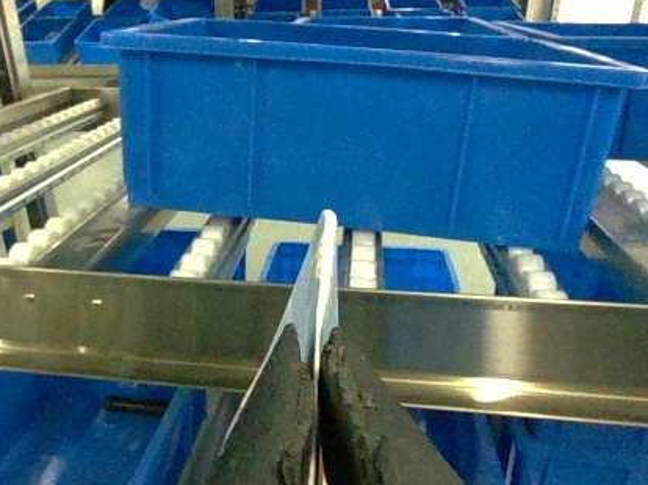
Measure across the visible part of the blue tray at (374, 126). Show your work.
Actual size ~ 44.4 cm
Opposite edges: (122, 100), (608, 151)
Size in the image = sqrt((608 - 122)**2 + (151 - 100)**2) = 489 px
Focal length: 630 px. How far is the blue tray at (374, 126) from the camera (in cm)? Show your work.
Depth = focal length * actual size / size in the image = 630 * 44.4 / 489 = 57.2 cm
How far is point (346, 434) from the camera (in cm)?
7.7
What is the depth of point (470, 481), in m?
0.915
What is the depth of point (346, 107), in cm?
55.9
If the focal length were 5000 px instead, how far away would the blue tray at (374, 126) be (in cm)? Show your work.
Depth = focal length * actual size / size in the image = 5000 * 44.4 / 489 = 454.0 cm
